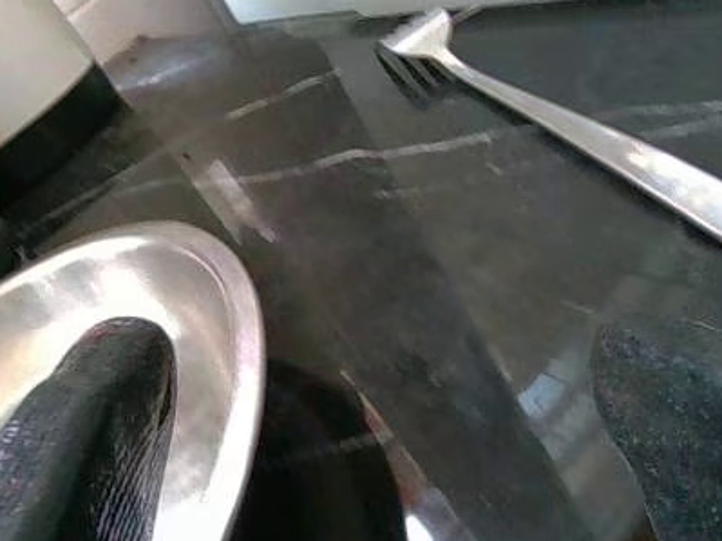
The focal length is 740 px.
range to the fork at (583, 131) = 19.7 centimeters
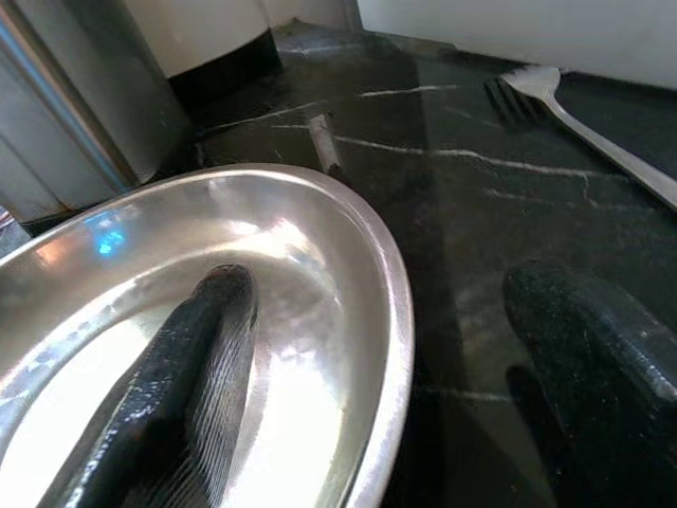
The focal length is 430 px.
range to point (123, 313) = 18.5 centimeters
